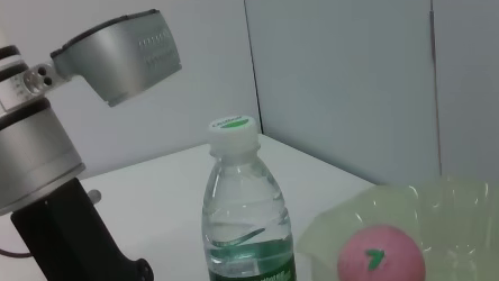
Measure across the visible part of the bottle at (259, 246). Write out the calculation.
Actual size ≈ 5.6 cm
Edge pixels: (206, 254), (292, 242)
Size in the image = √((292 − 206)² + (254 − 242)²) = 87 px
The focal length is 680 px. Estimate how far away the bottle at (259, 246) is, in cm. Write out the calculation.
Distance from the camera = focal length × actual size / size in the image = 680 × 5.6 / 87 = 43.8 cm
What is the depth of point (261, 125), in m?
1.00
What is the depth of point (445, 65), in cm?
61.5
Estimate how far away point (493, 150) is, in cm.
58.9
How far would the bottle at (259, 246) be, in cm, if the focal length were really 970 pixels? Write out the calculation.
Distance from the camera = focal length × actual size / size in the image = 970 × 5.6 / 87 = 62.4 cm
